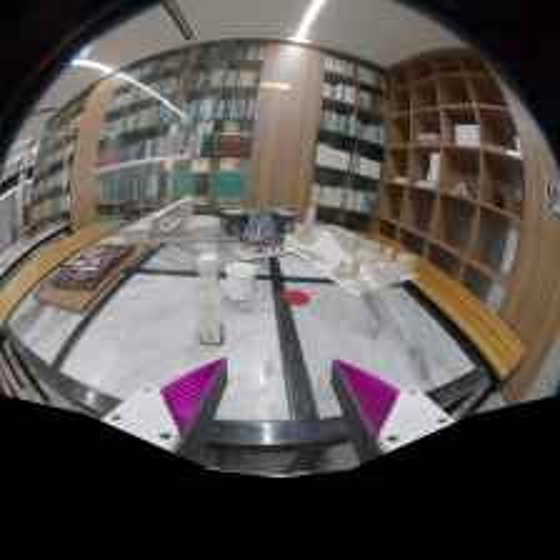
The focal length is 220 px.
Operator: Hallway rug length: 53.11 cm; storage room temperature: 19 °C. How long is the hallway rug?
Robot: The hallway rug is 53.11 cm long.
Operator: What's the camera's distance to the marble-patterned table at x=151, y=338 in centimetres? Use a full sentence.
Robot: From the look of it, the marble-patterned table at x=151, y=338 is 44.7 cm from the camera.
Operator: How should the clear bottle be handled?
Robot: Grip its body gently and keep it upright
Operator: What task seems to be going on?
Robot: Possibly moving tabletop items with a gripper
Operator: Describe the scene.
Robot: A gripper with two magenta-ridged fingers faces a marble-patterned table holding a clear bottle, a white cup, a red disc and several model-like structures. Wooden benches flank the table. Tall shelves, many filled with books, line the room behind it.
Operator: How far is it from the small white cup at x=241, y=286 over to the marble-patterned table at x=151, y=338 in centimetres? Use a full sentence.
Robot: The small white cup at x=241, y=286 and the marble-patterned table at x=151, y=338 sit about 29.2 cm from each other.
Operator: Camera distance of the small white cup at x=241, y=286 in centimetres? Use a full sentence.
Robot: The range from the camera to the small white cup at x=241, y=286 is 62.0 cm.
